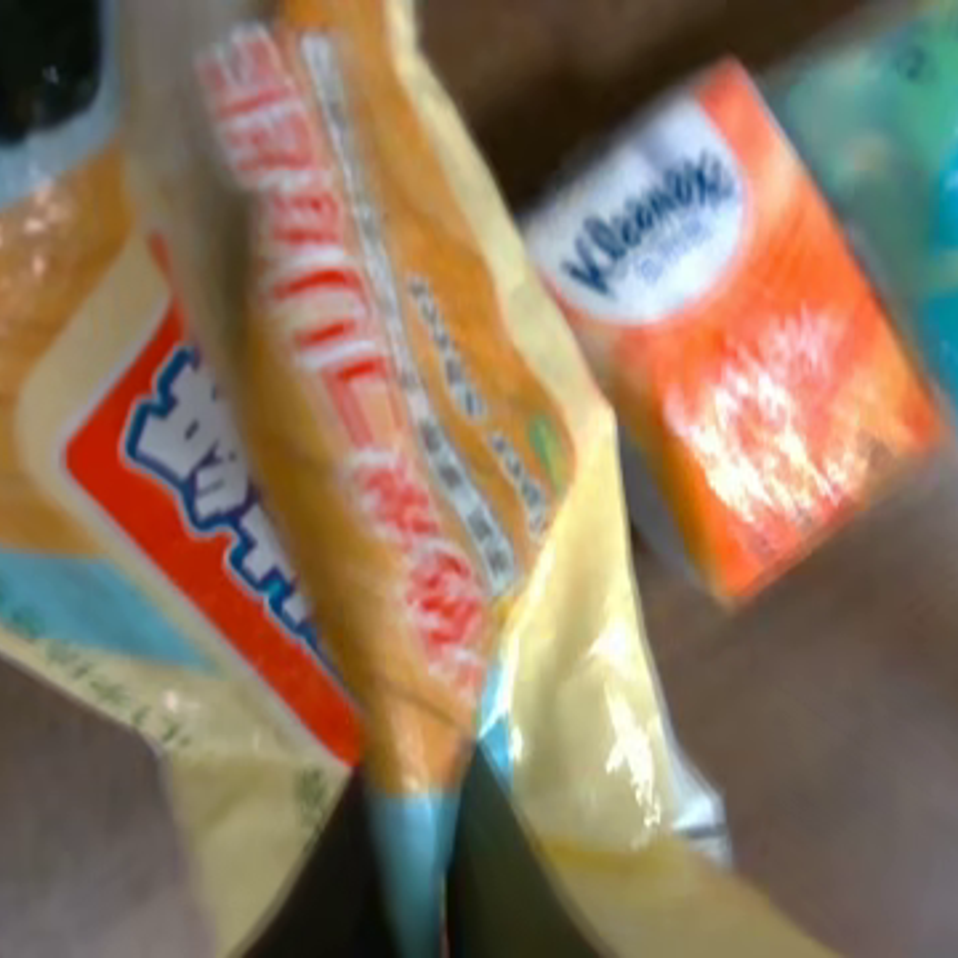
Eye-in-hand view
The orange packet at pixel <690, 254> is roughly 4.5 cm across.
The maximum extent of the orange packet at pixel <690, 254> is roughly 7.4 cm.
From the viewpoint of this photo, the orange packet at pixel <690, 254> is 13.2 cm away.
